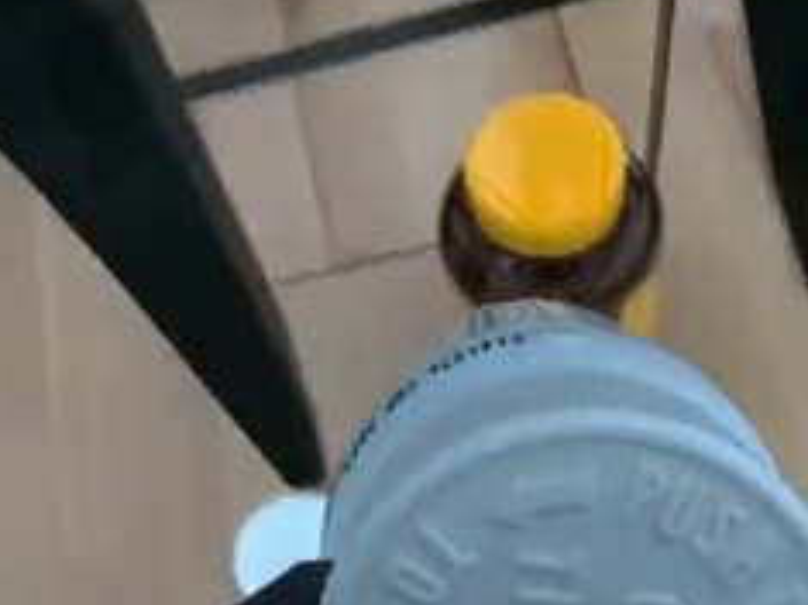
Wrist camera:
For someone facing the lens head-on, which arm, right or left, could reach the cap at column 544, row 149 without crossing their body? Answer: left
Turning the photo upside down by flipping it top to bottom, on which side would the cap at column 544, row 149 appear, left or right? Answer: right
